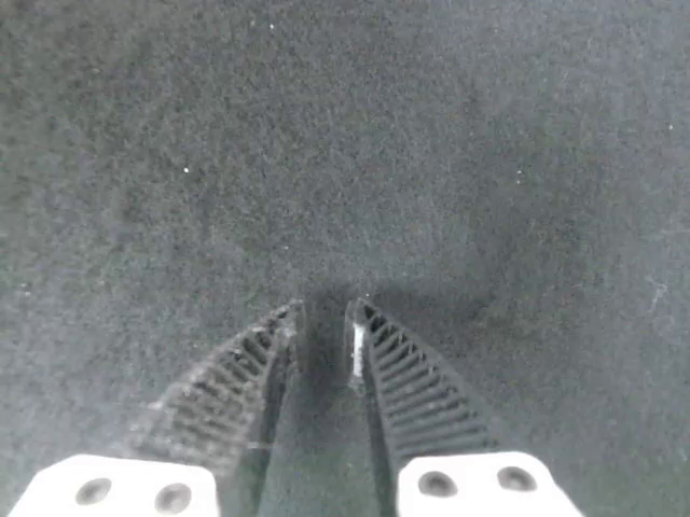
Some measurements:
How far back from the lens is the point at (127, 204) in cm? No need to be exact. Tell me briefly. Measured from the camera, the point at (127, 204) is 13 cm away.
I'd like the distance from the camera to the point at (649, 97). Report lengths in cm. No need to be exact. Tell me briefly. In camera coordinates, the point at (649, 97) has a depth of 17 cm.
How far does the camera sit from the point at (412, 215) in cm? No need to be exact. Tell me briefly. Seen from the camera, the point at (412, 215) lies at a depth of 15 cm.
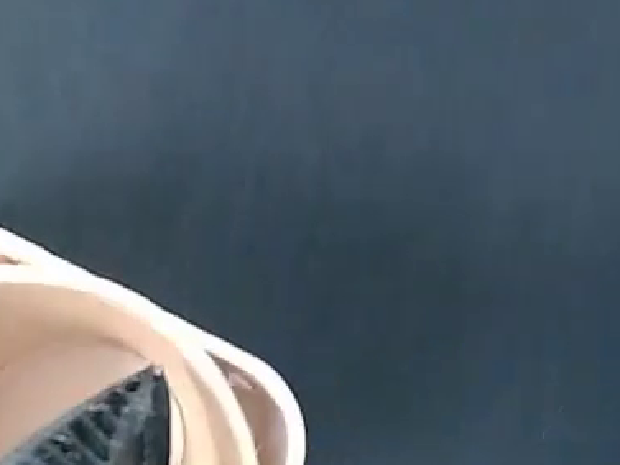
How far back from the lens is the point at (101, 209) in cm? No need to be exact. Tell me briefly. Measured from the camera, the point at (101, 209) is 28 cm away.
I'd like the distance from the camera to the point at (584, 386). Report lengths in cm. No need to be exact. Tell me briefly. In camera coordinates, the point at (584, 386) has a depth of 31 cm.
How far does the camera sit from the point at (390, 92) in cm? No need to be exact. Tell me briefly. Seen from the camera, the point at (390, 92) lies at a depth of 31 cm.
